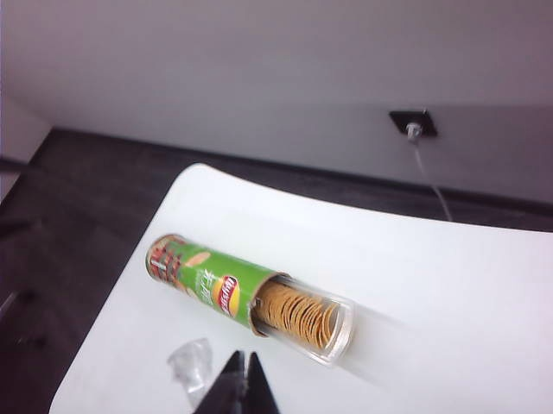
Point (288,65) farther than point (159,361) by (millimeters)? A rough figure will do.
=> Around 360 mm.
What's the distance to point (9,148) from the camera position (millimeters)? A rough figure will do.
=> Around 2663 mm.
How far from point (73,281) is point (288,65) (millimeters)? A rough figure will do.
=> Around 1713 mm.
Calculate the distance from point (9,148) to point (193,79). [millimeters] A rough figure will do.
=> Around 2192 mm.
Is point (362,219) located more distant from the camera compared to point (193,79)? (yes/no)
=> No.
i need the depth for point (312,118)
[millimeters] A rough figure will do.
=> Around 1056 mm.
Point (73,281) closer than 3000 mm to the lens? (yes/no)
=> Yes.
